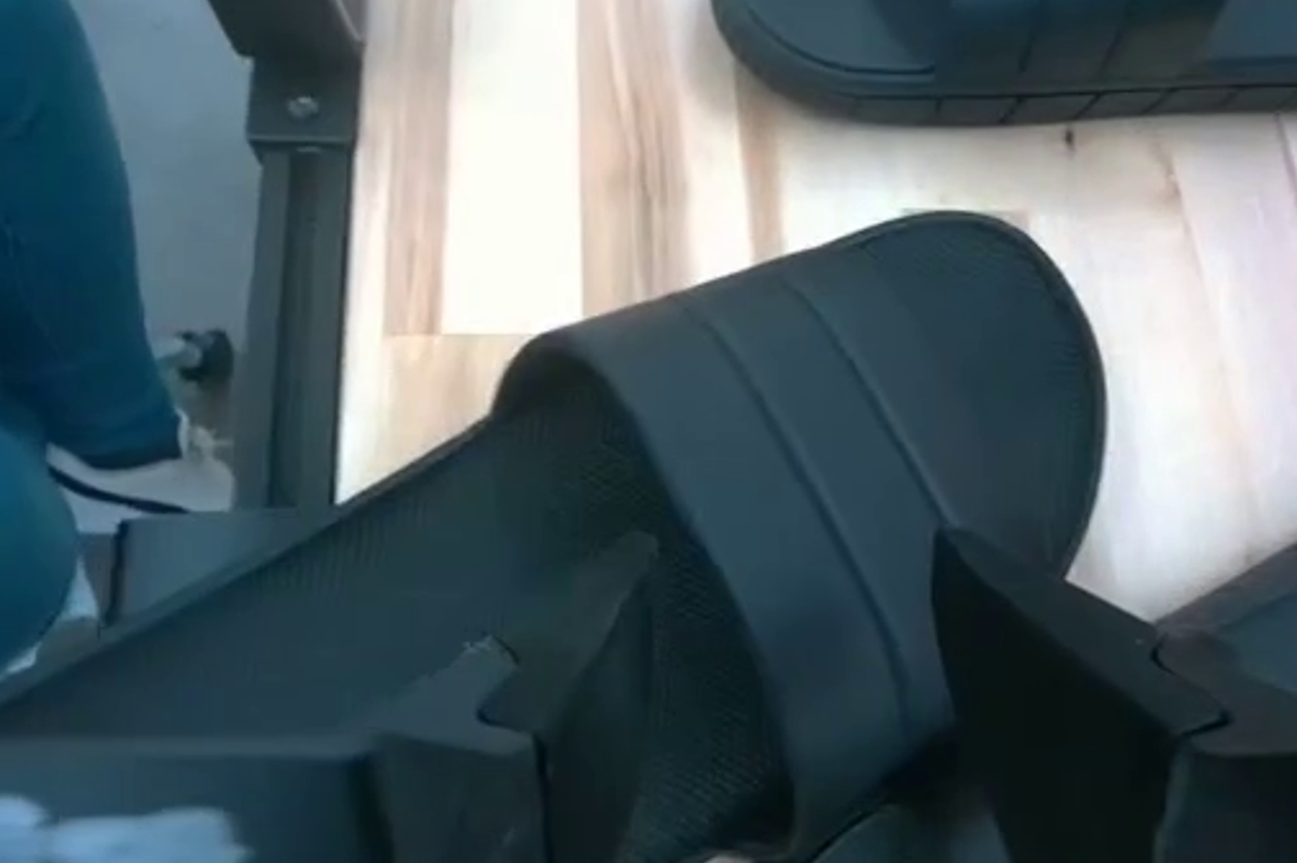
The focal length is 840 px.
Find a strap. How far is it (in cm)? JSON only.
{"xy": [1067, 14], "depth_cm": 20.2}
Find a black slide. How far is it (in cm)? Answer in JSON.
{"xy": [954, 37], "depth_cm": 20.6}
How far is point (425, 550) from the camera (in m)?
0.151
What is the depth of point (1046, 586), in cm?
8.6
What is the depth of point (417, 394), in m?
0.191
